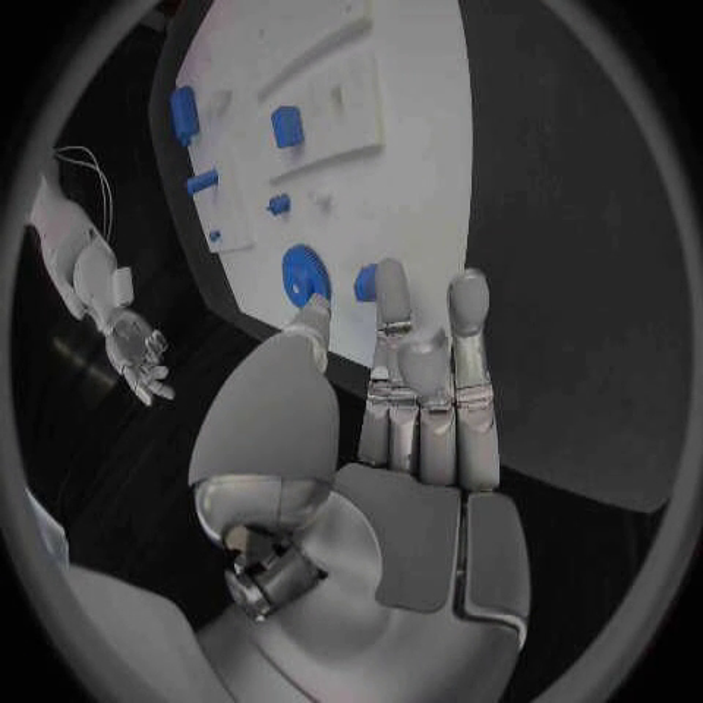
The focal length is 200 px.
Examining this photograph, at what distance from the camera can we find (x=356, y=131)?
90 mm

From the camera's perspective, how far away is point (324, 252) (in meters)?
0.163

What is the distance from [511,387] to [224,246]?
366mm

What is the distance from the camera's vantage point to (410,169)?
9.5cm

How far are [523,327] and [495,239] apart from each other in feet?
0.176

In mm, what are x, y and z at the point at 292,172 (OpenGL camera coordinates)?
(-53, 120, -134)

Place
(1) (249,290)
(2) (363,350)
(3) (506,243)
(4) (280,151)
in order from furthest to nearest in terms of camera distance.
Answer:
(1) (249,290) → (2) (363,350) → (4) (280,151) → (3) (506,243)

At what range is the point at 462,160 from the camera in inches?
3.08

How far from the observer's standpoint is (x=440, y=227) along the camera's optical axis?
0.105 metres

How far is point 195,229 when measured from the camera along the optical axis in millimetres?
309

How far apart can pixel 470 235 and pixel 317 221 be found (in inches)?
4.59

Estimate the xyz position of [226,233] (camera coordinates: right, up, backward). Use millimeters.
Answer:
(-174, 128, -215)

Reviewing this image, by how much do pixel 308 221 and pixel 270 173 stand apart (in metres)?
0.053

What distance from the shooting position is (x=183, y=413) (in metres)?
0.756

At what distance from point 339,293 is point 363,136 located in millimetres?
108

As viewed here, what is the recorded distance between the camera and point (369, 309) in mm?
170

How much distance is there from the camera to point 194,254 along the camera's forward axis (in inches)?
15.21

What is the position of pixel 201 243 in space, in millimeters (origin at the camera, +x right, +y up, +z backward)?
(-329, 185, -323)

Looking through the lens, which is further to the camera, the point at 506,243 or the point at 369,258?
the point at 369,258

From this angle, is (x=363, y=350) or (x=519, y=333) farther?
(x=363, y=350)

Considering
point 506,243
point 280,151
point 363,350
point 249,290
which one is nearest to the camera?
point 506,243

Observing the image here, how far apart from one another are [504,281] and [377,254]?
0.089 meters
